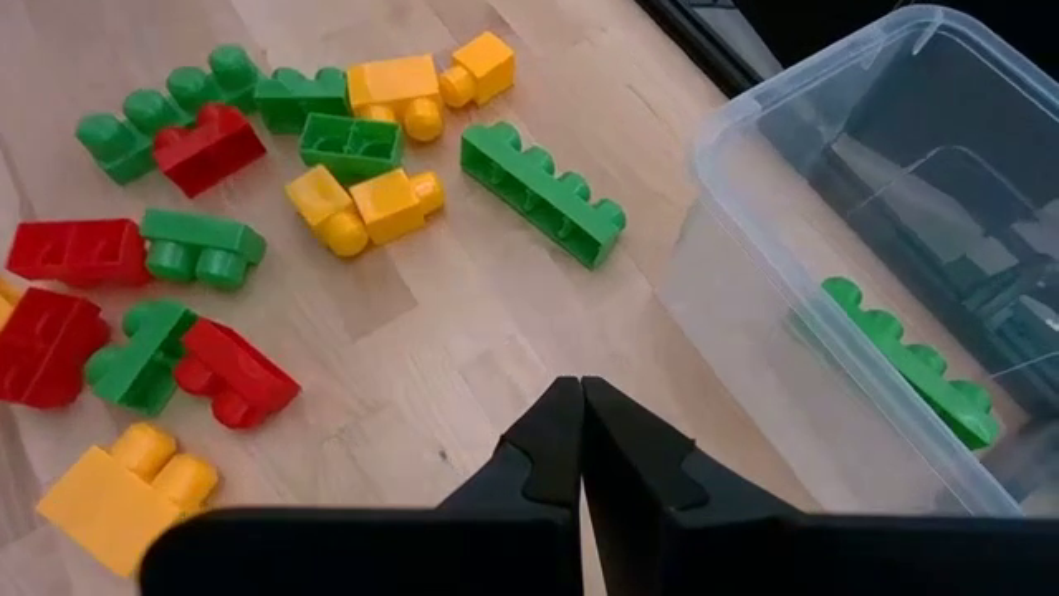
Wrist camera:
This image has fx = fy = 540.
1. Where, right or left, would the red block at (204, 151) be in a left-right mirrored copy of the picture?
Right.
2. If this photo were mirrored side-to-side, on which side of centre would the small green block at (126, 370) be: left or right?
Right.
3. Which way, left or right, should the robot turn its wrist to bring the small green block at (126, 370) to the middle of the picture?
Left.
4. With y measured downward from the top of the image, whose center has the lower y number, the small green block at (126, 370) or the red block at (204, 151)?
The red block.
